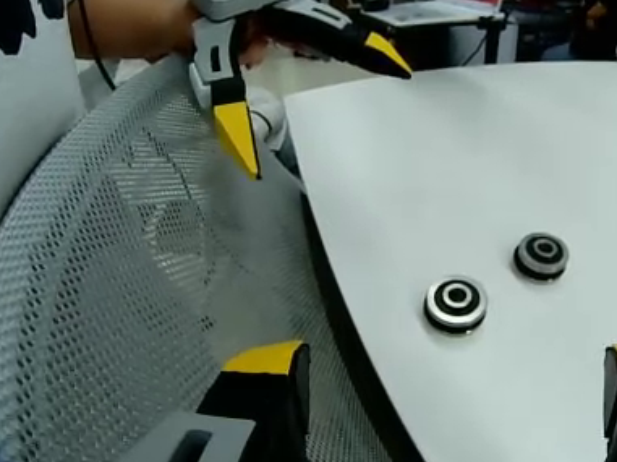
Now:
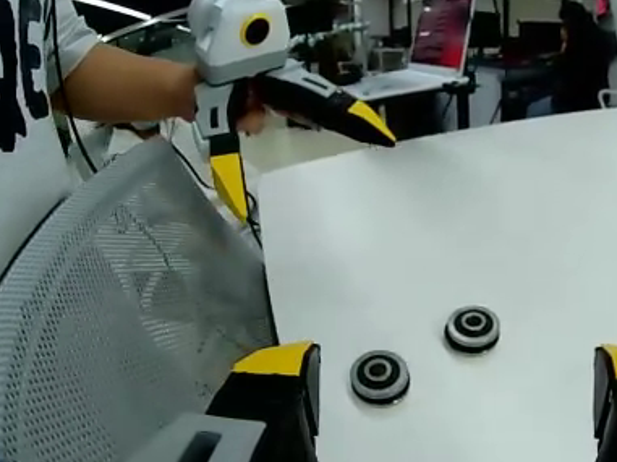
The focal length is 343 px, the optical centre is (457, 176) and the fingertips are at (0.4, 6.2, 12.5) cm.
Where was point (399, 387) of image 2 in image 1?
[474, 315]
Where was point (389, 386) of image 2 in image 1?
[466, 314]
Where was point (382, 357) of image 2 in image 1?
[458, 282]
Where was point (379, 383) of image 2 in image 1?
[455, 309]
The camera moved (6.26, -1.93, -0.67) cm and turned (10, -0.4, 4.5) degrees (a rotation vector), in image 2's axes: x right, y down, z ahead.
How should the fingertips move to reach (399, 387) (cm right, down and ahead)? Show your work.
In image 1: (474, 315)
Lens distortion: too large to triangulate
Depth by eye ≈ 20.0 cm
Right of the camera ≈ -4.0 cm
Down from the camera ≈ 14.4 cm
From the fingertips = (right, down, depth) − fingertips = (-4.0, 14.4, 20.0) − (0.4, 6.2, 12.5) = (-4.4, 8.2, 7.5) cm
Between the fingers? no
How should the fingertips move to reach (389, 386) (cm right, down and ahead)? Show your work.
In image 1: (466, 314)
Lens distortion: too large to triangulate
Depth by eye ≈ 19.9 cm
Right of the camera ≈ -4.6 cm
Down from the camera ≈ 14.3 cm
From the fingertips = (right, down, depth) − fingertips = (-4.6, 14.3, 19.9) − (0.4, 6.2, 12.5) = (-5.0, 8.1, 7.4) cm
Between the fingers? no
